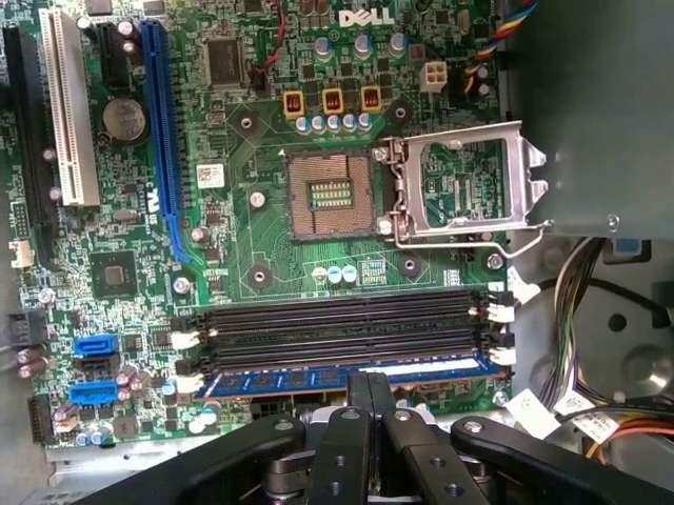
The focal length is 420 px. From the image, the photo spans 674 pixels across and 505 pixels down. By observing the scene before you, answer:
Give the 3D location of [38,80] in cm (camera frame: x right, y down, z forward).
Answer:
(-14.0, -8.2, 19.2)

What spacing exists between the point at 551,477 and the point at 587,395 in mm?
146

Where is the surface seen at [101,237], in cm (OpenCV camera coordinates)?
(-11.7, -1.0, 20.4)

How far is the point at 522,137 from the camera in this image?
7.87 inches

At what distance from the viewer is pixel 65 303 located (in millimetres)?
207

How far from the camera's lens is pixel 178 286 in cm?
20.5

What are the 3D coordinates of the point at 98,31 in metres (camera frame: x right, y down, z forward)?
(-0.109, -0.103, 0.187)

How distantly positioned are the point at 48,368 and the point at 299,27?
0.211m

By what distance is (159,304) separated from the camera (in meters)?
0.208

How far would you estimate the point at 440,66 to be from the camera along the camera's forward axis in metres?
0.192

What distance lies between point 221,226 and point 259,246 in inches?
0.83

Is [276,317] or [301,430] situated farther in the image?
[276,317]

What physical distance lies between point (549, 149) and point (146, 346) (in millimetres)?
211

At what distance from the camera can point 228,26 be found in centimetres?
19.8

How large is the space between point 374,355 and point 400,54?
0.147 meters

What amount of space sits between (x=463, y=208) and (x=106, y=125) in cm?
17.7

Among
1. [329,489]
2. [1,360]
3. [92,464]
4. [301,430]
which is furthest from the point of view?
[92,464]

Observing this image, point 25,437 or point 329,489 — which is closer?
point 329,489

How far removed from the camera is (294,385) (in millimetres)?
184

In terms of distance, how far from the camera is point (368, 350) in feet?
0.677

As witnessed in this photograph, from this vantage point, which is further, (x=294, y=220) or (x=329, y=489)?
(x=294, y=220)

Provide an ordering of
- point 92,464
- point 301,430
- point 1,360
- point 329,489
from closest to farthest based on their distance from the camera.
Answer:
1. point 329,489
2. point 301,430
3. point 1,360
4. point 92,464

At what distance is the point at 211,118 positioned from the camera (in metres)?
0.201
